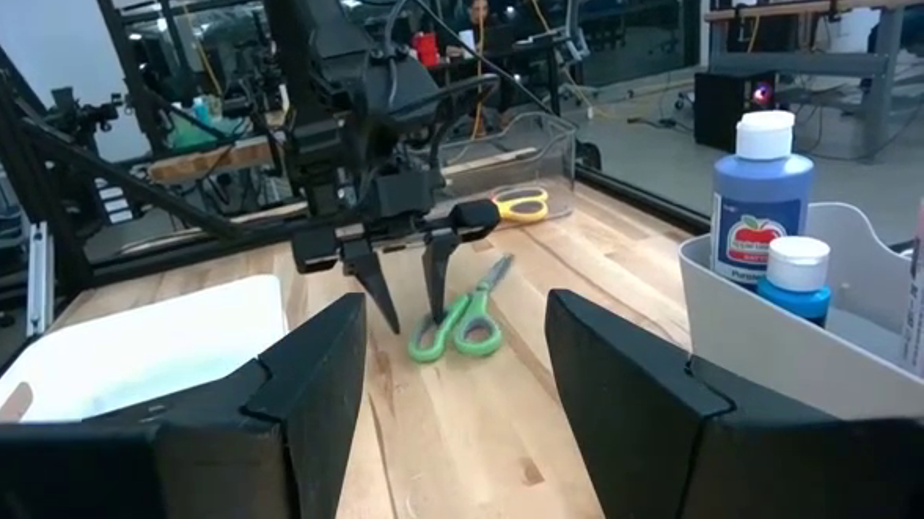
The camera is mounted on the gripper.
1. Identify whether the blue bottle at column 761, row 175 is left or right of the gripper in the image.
The answer is right.
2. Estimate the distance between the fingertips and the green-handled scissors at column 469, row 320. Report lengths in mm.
364 mm, roughly.
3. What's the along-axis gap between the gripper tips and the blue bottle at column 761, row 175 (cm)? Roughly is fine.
About 19 cm, forward only.
